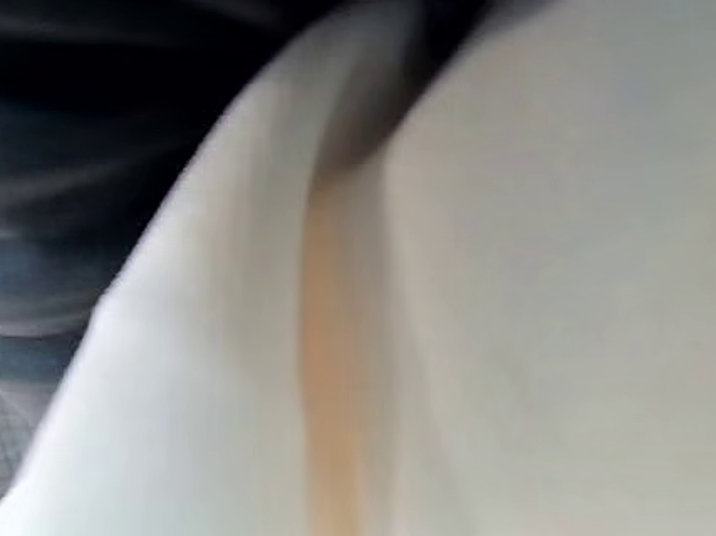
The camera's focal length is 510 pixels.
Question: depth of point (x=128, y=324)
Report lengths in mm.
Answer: 49

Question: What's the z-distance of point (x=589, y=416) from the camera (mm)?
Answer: 54

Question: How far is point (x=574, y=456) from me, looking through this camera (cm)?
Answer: 5.3

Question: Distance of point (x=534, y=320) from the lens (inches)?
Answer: 2.2

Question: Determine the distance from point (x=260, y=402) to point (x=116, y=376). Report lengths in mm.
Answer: 14

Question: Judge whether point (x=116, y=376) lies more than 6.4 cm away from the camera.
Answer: nope

